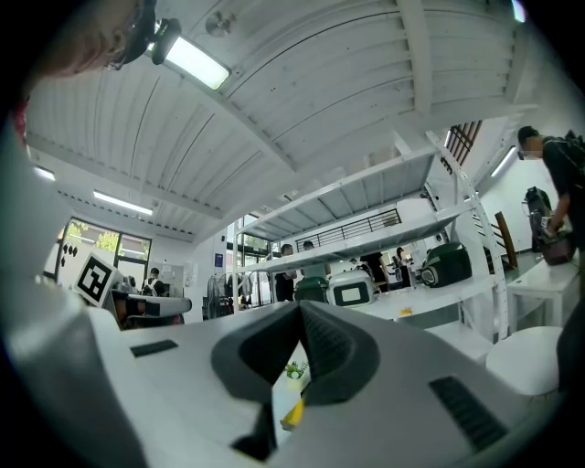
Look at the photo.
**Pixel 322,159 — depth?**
I'd estimate 175.2 cm.

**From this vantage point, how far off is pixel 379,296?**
Somewhere near 93.5 cm.

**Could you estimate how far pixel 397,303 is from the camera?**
Around 63.2 cm.

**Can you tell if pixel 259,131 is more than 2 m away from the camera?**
No

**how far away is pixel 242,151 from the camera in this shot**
About 163.9 cm.

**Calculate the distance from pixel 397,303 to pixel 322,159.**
Close to 181.4 cm.

